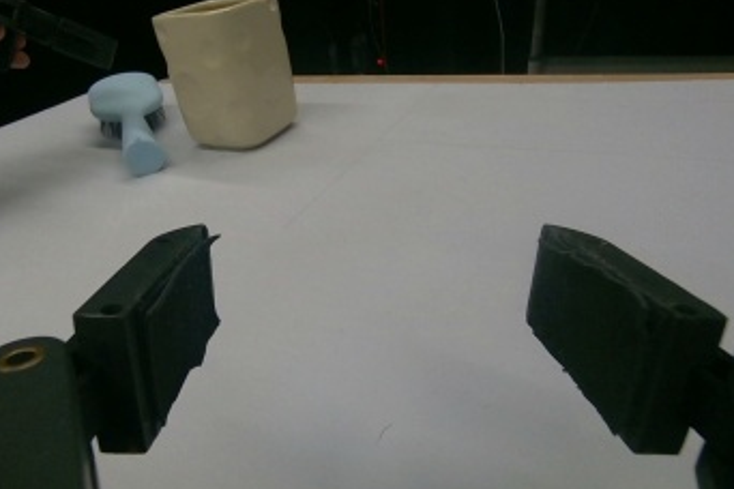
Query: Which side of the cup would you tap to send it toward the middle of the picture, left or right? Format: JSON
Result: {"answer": "left"}
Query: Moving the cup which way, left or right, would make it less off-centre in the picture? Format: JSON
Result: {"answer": "right"}
